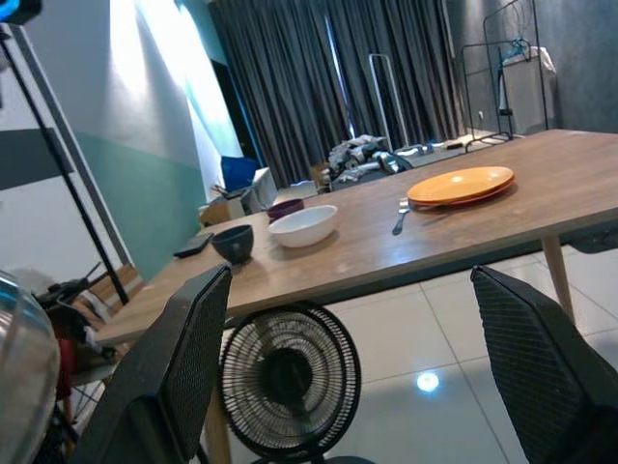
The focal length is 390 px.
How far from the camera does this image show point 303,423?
2.502 feet

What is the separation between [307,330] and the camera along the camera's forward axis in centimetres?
80.3

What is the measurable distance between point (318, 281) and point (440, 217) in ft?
0.834

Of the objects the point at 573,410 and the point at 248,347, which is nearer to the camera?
the point at 573,410

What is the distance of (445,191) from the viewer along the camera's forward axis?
2.478 feet

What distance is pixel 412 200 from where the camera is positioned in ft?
2.520

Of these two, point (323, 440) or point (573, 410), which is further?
point (323, 440)

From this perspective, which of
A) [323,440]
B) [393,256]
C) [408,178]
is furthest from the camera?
[408,178]

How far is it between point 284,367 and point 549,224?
1.775 ft

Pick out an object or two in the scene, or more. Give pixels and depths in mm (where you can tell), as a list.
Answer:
- fork (402,213): 763 mm
- dark cup (234,243): 739 mm
- white bowl (302,224)
- table (368,256): 610 mm
- maroon bowl (285,207): 911 mm

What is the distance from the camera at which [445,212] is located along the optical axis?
698 millimetres

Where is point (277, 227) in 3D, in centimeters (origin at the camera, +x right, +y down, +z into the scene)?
(-7.0, 0.4, 80.8)

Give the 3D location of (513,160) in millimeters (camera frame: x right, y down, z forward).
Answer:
(459, -147, 888)

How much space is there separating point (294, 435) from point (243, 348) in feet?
0.636

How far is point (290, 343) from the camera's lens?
79.3cm

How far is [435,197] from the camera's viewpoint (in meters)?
0.741

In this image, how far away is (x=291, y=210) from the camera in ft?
2.947

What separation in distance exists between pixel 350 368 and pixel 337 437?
0.129 meters
